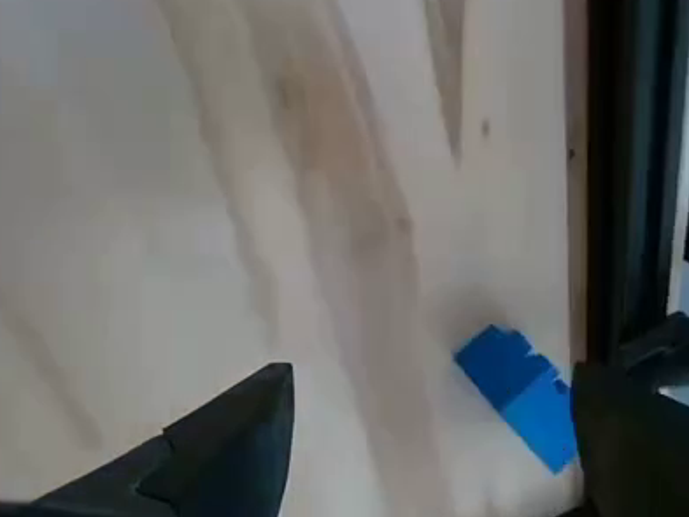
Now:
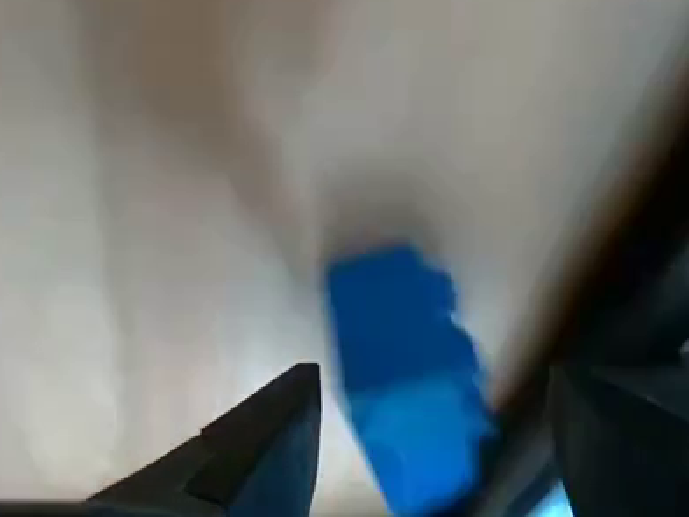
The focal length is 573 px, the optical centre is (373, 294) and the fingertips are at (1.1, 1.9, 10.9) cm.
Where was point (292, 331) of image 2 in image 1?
[456, 405]
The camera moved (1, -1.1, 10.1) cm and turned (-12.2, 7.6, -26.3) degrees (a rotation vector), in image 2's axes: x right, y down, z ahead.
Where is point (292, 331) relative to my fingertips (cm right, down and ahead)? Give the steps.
In image 1: (456, 405)
Lens distortion: small
Without the rotation = (456, 405) rotated by (12.2, -7.6, 26.3) degrees = (352, 293)
Disparity in x = 352 - 292 = 60 px
Pixels from centre = 352 - 373 = -21 px
Depth = (focal length * move right - pixels from centre * move ahead) / disparity = (573 * 1 - (-21) * 10.1) / 60 = (573 - (-212.1)) / 60 = 785.1 / 60 = 13.1 cm
Right of the camera = (x - centre x) * depth / focal length = (292 - 373) * 13.1 / 573 = -1.9 cm
Down from the camera = (y - centre y) * depth / focal length = (331 - 294) * 13.1 / 573 = 0.8 cm
From the fingertips = (right, down, depth) - fingertips = (-1.9, 0.8, 13.1) - (1.1, 1.9, 10.9) = (-3.0, -1.1, 2.2) cm
Would closing now pinch that exact spot? no
